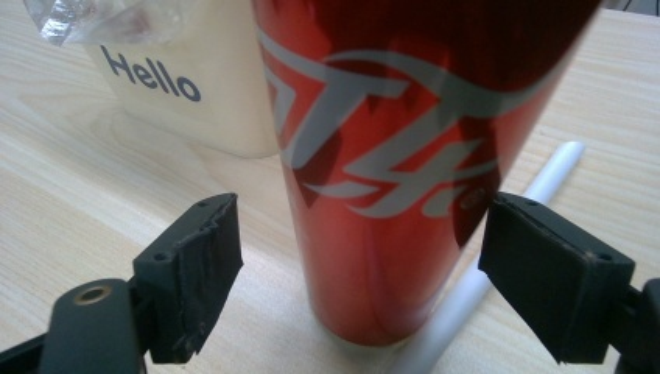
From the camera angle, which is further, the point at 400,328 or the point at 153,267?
the point at 400,328

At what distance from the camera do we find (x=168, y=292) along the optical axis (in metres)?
0.064

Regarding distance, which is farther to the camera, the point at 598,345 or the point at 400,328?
the point at 400,328

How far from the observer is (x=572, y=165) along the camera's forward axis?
198 mm

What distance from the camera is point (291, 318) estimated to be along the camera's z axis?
14.9 centimetres

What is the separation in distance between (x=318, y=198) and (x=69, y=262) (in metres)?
0.164

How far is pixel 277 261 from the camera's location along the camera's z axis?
0.167m

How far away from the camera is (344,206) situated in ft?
0.232

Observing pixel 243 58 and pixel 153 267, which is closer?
pixel 153 267

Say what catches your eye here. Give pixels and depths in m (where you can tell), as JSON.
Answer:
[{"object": "white stick", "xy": [470, 293], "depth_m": 0.152}, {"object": "can", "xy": [389, 156]}, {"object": "bin", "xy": [193, 94], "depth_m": 0.183}]

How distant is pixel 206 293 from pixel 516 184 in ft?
0.596

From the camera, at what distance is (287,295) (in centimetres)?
15.6

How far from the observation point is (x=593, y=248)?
0.066 m

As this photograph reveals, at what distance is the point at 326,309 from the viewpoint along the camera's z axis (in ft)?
0.381

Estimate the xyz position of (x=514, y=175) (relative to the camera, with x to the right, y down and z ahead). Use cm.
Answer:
(10.9, -0.7, 19.9)

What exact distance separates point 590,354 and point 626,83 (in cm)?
27.7

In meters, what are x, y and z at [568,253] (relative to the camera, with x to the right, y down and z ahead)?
(0.048, 0.013, 0.067)

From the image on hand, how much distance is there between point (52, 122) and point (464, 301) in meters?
0.289
